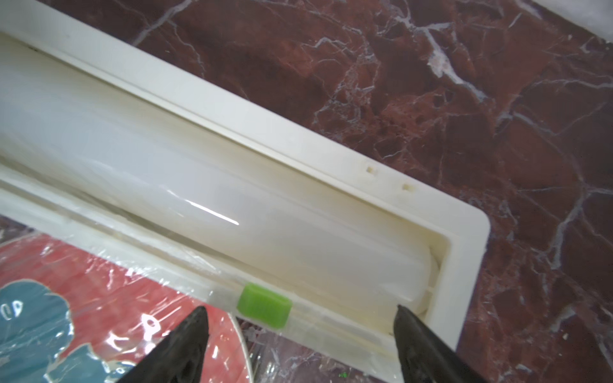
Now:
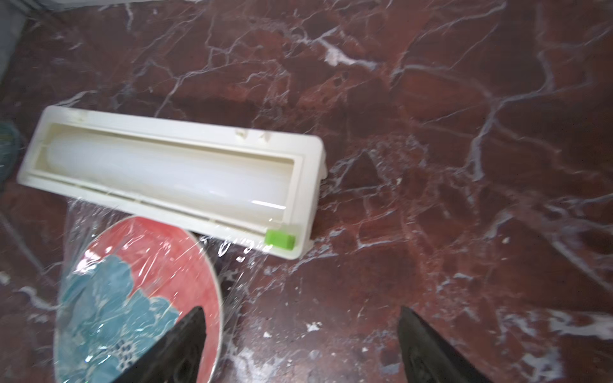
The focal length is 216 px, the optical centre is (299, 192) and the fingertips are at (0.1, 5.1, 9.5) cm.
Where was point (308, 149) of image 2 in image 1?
[471, 228]
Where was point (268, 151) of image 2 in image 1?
[408, 211]
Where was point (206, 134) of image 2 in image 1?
[298, 144]
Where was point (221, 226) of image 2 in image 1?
[322, 329]
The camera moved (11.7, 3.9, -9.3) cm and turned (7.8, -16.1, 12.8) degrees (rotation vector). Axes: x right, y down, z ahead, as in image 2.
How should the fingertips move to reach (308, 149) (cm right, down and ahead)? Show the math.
Same point in image 1: (471, 228)
Lens distortion: small
With the camera's turn undone = (471, 228) rotated by (-7.8, 16.1, -12.8) degrees = (620, 214)
Shift in x = 620 - 308 = 312 px
Pixels from centre = 620 - 299 = 321 px
Depth = (focal length · move right - pixels from centre · move ahead) / shift = (216 · 11.7 - 321 · (-9.3)) / 312 = (2527.2 - (-2985.3)) / 312 = 5512.5 / 312 = 17.7 cm
Right of the camera ≈ 0.8 cm
Down from the camera ≈ -3.3 cm
From the fingertips = (right, down, depth) - fingertips = (0.8, -3.3, 17.7) - (0.1, 5.1, 9.5) = (0.7, -8.4, 8.2) cm
Is that point where the fingertips would close? no
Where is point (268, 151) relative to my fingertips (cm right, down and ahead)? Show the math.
Same point in image 1: (408, 211)
Lens distortion: small
With the camera's turn undone = (408, 211) rotated by (-7.8, 16.1, -12.8) degrees = (508, 210)
Shift in x = 508 - 268 = 240 px
Pixels from centre = 508 - 299 = 209 px
Depth = (focal length · move right - pixels from centre · move ahead) / shift = (216 · 11.7 - 209 · (-9.3)) / 240 = (2527.2 - (-1943.7)) / 240 = 4470.9 / 240 = 18.6 cm
Right of the camera ≈ -2.7 cm
Down from the camera ≈ -3.3 cm
From the fingertips = (right, down, depth) - fingertips = (-2.7, -3.3, 18.6) - (0.1, 5.1, 9.5) = (-2.8, -8.4, 9.1) cm
Is that point where the fingertips would close? no
